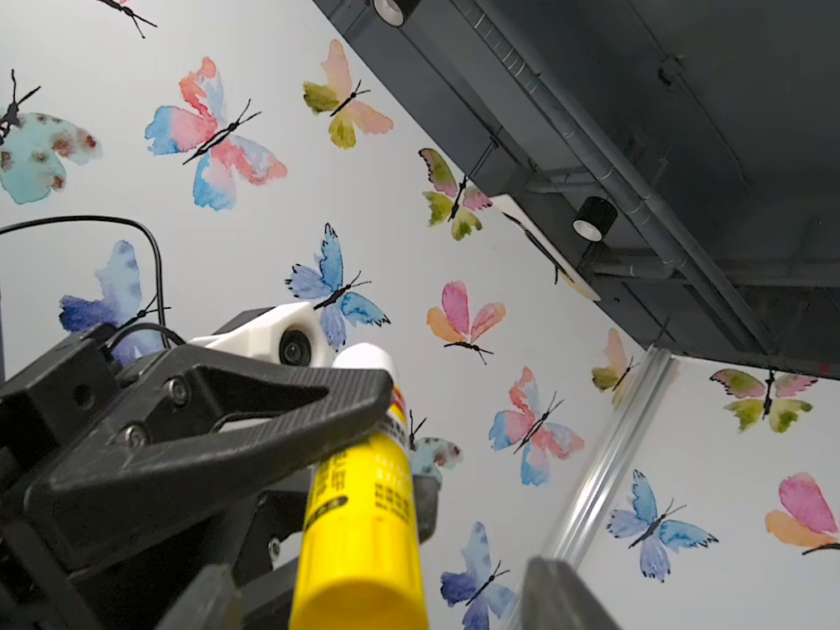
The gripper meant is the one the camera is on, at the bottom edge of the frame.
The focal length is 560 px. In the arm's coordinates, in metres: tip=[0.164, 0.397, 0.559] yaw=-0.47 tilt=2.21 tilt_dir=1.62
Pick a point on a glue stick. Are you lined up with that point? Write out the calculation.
Glue stick: pixel (363, 565)
Going straight down, the gripper lands at: (374, 599)
Gap right in the image ~ -0.004 m
Gap up in the image ~ -0.007 m (measured parallel to the ground, though from here the point appears above the landing spot)
Image right, in the arm's axes = (cos(yaw), sin(yaw)) = (cos(-0.47), sin(-0.47)) = (0.892, -0.453)
Image up, in the arm's axes = (-sin(yaw), cos(yaw)) = (0.453, 0.892)
Move = gap right * image right + gap up * image up = -0.004 * (0.892, -0.453) + (-0.007) * (0.453, 0.892) = (-0.007, -0.004) m
New position = tip + move = (0.164, 0.397) + (-0.007, -0.004) = (0.157, 0.393) m
Length of the move = sqrt((-0.007)**2 + (-0.004)**2) = 0.008 m
Lined up (within 0.02 m)? 0.008 < 0.02, so yes
